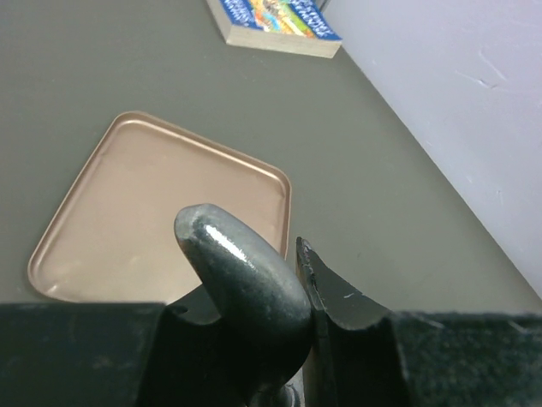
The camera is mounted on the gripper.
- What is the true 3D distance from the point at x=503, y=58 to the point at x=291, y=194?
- 370 millimetres
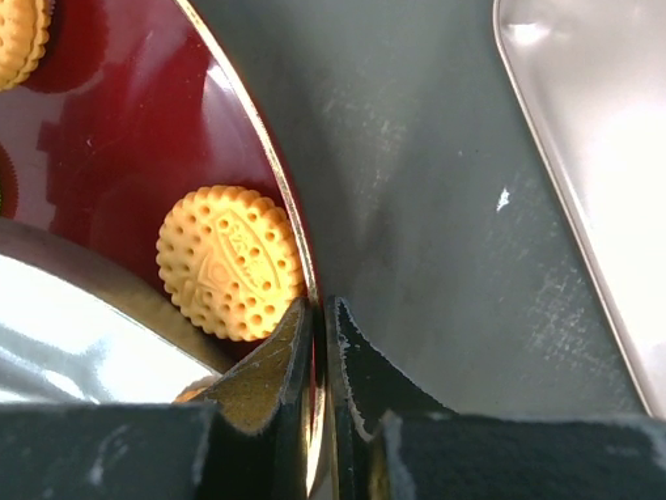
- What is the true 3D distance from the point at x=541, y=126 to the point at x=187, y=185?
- 99 millimetres
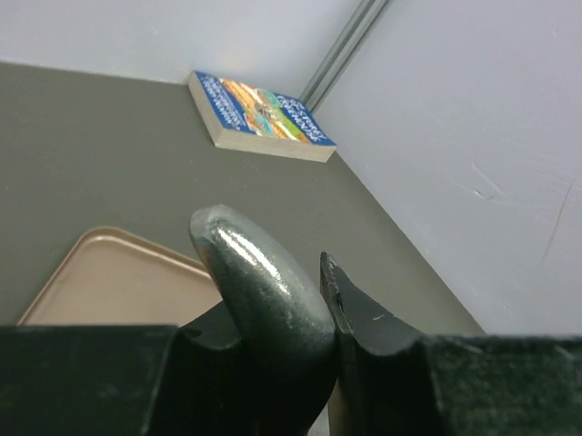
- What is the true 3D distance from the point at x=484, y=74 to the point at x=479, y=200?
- 175 millimetres
